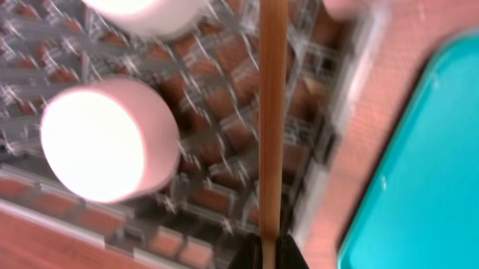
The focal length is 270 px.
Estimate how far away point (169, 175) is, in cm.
27.1
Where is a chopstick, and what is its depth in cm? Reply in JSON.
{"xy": [270, 108], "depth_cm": 7.3}
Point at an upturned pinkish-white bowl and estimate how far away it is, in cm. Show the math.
Location: (109, 142)
Edges: (94, 83), (127, 200)
Span in pixels = sqrt((127 - 94)**2 + (200 - 83)**2) = 122 px
True span ~ 10.3 cm
Depth = focal length * true span / span in pixels = 270 * 10.3 / 122 = 22.8 cm
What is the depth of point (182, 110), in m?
0.298
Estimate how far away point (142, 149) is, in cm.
22.1
